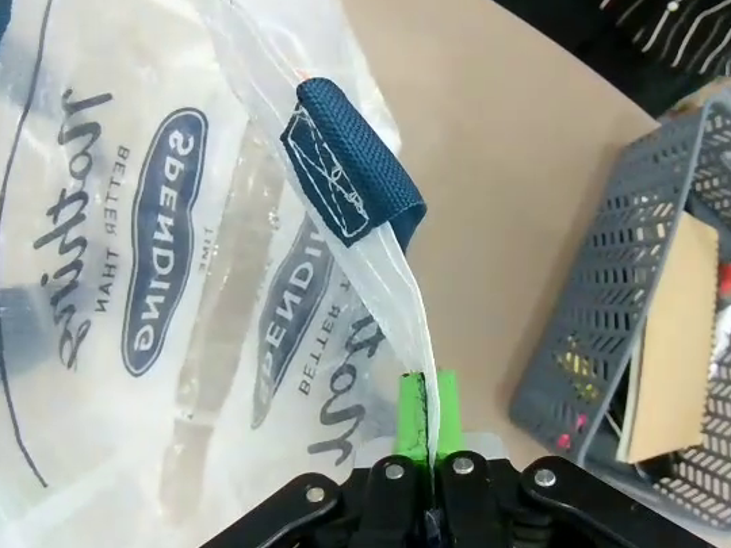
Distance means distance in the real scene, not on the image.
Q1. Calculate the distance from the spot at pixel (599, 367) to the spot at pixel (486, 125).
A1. 8.3 inches

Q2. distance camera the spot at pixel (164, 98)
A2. 13.4 inches

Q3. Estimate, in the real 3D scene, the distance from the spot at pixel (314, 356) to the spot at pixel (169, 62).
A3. 9.9 inches

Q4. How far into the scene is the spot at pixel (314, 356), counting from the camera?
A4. 12.9 inches

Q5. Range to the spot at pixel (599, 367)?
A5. 11.0 inches

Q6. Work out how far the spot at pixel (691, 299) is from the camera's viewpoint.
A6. 13.5 inches

